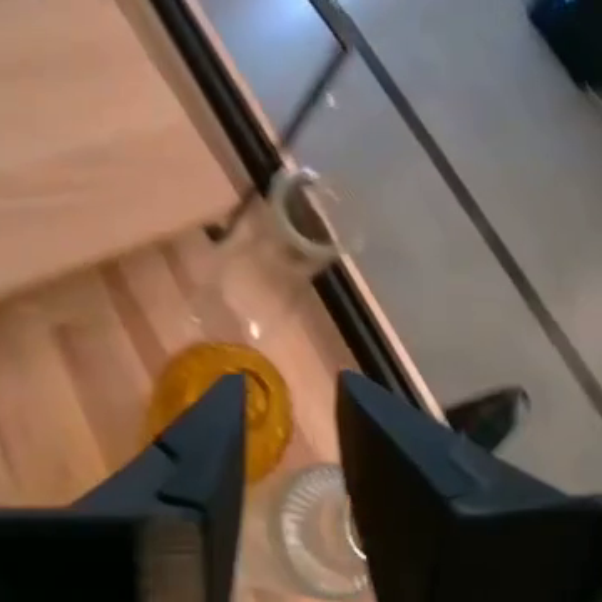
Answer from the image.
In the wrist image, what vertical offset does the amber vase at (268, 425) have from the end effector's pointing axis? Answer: down: 85 mm
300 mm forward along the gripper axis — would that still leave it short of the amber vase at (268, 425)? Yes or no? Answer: no
